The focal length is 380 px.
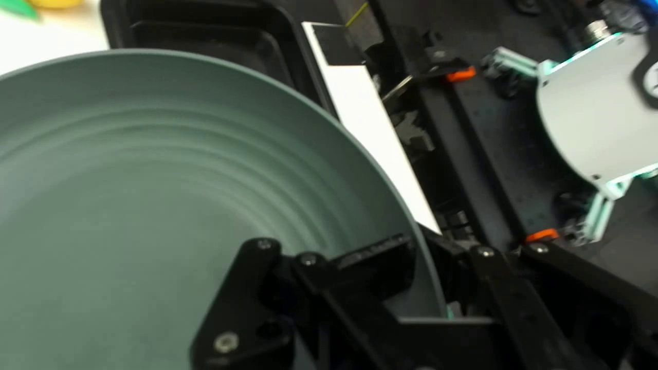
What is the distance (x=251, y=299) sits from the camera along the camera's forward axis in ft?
0.326

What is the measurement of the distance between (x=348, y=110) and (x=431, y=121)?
0.094 meters

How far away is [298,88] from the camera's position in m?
0.313

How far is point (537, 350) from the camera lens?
0.076m

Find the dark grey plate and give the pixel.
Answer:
[129,231]

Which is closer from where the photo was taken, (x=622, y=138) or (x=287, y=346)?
(x=287, y=346)

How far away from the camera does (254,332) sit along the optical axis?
9.0 cm

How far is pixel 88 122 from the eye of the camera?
0.145m

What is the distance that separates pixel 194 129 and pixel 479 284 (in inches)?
4.92

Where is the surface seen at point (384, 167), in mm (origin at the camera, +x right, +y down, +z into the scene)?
(49, -17, 342)

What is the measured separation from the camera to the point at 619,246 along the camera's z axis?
1.495ft

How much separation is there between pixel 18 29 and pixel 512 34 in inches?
21.98

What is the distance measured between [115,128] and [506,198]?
349 millimetres

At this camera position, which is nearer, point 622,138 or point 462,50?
point 622,138

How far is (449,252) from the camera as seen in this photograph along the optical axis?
0.410 ft

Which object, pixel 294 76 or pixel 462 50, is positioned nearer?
pixel 294 76

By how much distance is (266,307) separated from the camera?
0.098 metres

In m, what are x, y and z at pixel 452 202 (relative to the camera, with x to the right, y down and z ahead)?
(0.119, 0.016, 0.370)
